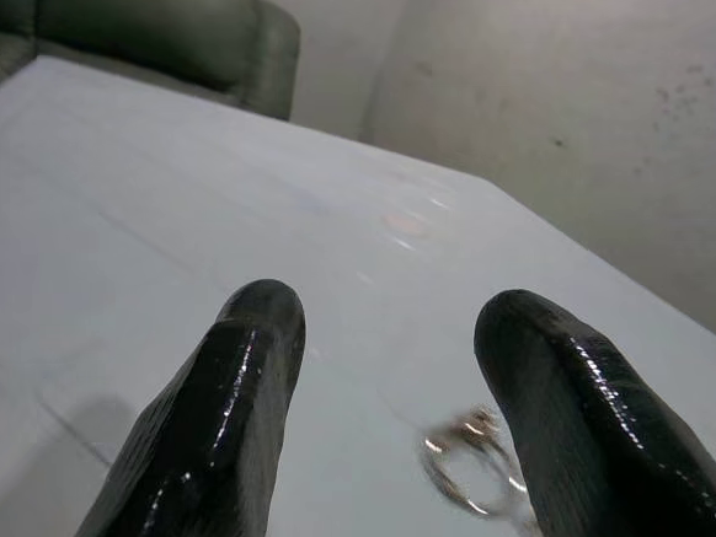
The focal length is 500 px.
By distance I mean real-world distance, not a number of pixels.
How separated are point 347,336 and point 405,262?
0.508ft

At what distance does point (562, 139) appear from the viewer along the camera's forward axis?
1.05 meters

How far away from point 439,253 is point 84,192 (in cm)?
30.3

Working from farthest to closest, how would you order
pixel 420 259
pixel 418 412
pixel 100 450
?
pixel 420 259
pixel 418 412
pixel 100 450

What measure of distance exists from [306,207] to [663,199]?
71.4cm

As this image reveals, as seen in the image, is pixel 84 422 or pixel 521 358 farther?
pixel 84 422

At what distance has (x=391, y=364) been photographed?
0.893 ft

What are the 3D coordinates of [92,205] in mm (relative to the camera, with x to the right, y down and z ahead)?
(-169, -40, 317)

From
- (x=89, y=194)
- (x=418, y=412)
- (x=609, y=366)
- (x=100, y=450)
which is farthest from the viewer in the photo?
(x=89, y=194)

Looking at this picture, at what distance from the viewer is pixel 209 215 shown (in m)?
0.37

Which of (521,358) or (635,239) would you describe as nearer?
(521,358)

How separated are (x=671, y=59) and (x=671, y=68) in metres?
0.02

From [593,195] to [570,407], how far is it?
39.76 inches

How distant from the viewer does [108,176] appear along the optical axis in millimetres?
369

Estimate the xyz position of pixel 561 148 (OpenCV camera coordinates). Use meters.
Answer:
(0.429, -0.254, 1.047)

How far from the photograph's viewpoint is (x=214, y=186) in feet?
1.41

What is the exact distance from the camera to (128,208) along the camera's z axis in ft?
1.08

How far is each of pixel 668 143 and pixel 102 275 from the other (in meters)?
0.95

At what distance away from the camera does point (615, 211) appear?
931 millimetres

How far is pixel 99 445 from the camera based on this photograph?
0.543ft

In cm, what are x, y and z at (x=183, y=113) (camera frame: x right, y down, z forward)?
(-22.4, -20.1, 64.3)

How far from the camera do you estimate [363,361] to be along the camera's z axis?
26.5 cm

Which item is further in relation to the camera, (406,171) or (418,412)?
(406,171)
